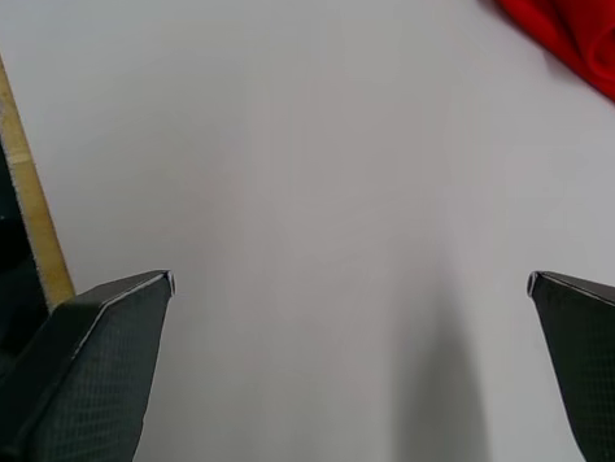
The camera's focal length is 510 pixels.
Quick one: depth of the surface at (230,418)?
10.2 centimetres

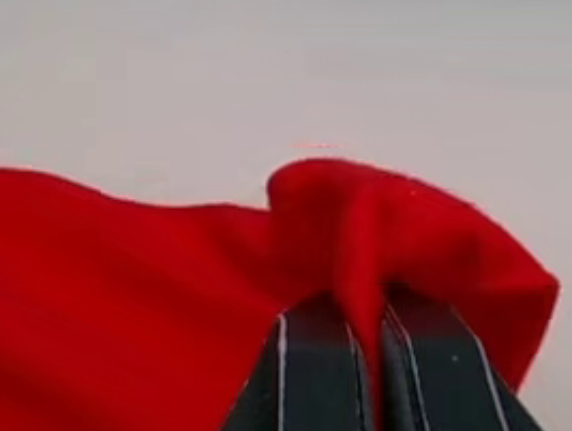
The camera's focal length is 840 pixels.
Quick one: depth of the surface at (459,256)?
9.6 centimetres

